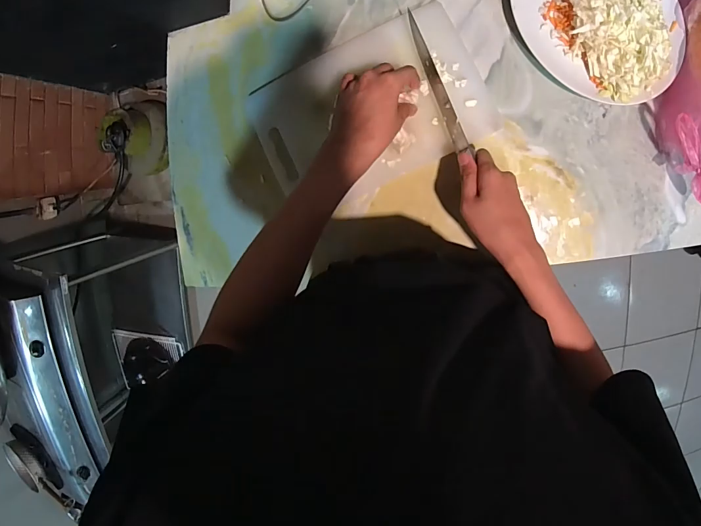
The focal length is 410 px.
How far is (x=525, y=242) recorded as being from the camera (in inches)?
15.08

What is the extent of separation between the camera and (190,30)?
50.7 centimetres

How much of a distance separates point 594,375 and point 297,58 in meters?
0.516

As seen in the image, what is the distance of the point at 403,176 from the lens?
0.499 metres

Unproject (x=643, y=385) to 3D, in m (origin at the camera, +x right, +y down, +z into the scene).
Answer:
(0.269, 0.127, 0.296)

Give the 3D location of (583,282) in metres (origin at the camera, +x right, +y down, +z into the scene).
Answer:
(0.880, 0.095, 1.362)

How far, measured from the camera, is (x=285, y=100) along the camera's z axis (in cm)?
50.1

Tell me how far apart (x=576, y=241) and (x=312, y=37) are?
0.450 metres

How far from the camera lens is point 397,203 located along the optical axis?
51.0cm

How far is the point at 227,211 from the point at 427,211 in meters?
0.280

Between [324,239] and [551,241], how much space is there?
31.0cm

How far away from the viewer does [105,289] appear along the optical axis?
5.321 feet

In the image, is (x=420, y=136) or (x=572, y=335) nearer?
(x=572, y=335)

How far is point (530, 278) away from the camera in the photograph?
37.5 centimetres

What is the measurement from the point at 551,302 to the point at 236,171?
0.432 m

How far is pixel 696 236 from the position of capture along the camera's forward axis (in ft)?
1.453

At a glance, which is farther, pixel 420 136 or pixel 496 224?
pixel 420 136

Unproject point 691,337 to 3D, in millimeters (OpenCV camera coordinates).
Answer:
(1521, 405, 1335)

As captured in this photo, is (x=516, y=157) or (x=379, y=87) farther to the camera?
(x=516, y=157)

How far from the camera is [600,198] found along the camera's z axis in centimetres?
46.1

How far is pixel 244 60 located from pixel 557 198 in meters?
0.469
